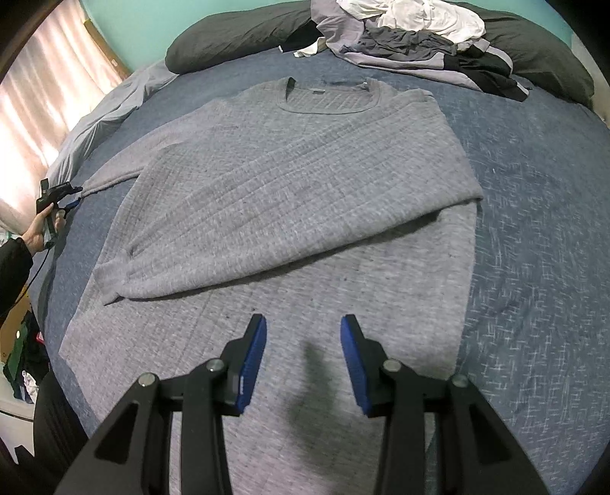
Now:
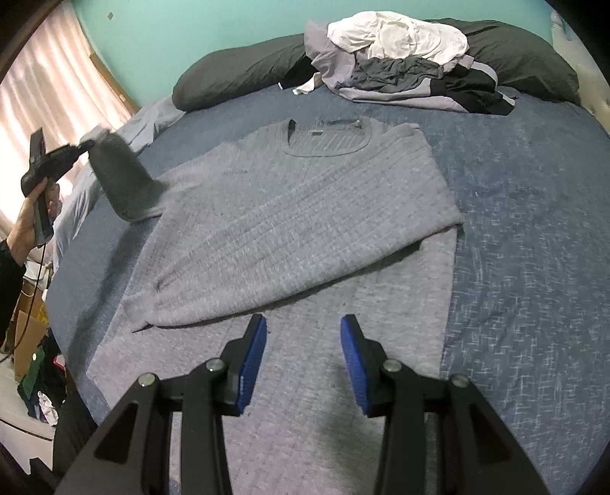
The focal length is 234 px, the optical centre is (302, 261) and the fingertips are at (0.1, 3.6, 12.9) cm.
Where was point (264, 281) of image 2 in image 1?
[250, 246]
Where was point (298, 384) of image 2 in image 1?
[287, 374]
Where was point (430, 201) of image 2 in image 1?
[449, 169]
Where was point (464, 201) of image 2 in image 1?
[481, 176]
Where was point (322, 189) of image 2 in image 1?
[322, 145]
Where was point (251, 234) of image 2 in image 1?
[237, 192]
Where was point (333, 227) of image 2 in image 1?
[334, 187]
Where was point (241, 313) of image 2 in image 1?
[220, 284]
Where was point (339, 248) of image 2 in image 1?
[342, 211]
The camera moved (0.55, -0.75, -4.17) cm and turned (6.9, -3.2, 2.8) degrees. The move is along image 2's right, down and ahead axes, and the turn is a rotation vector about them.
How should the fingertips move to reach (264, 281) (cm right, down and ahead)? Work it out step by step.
In image 1: (250, 246)
Lens distortion: small
With the camera's turn undone = (250, 246) rotated by (-6.9, 3.2, -2.8) degrees = (264, 276)
Shift in y = 276 - 281 = -5 px, too small to triangulate
Depth by eye: about 24.8 cm
Right of the camera = (x - centre x) * depth / focal length = (264 - 302) * 24.8 / 234 = -4.0 cm
Down from the camera = (y - centre y) * depth / focal length = (281 - 261) * 24.8 / 234 = 2.1 cm
From the fingertips = (right, down, depth) - fingertips = (-4.0, 2.1, 24.8) - (0.1, 3.6, 12.9) = (-4.1, -1.5, 11.9) cm
If I closed now, would that point be between the fingertips? no
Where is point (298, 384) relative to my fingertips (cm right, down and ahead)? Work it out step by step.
In image 1: (287, 374)
Lens distortion: too large to triangulate
Depth by eye: about 18.7 cm
Right of the camera: about -0.3 cm
Down from the camera: about 10.9 cm
From the fingertips = (right, down, depth) - fingertips = (-0.3, 10.9, 18.7) - (0.1, 3.6, 12.9) = (-0.4, 7.3, 5.8) cm
If I closed now, would that point be between the fingertips? no
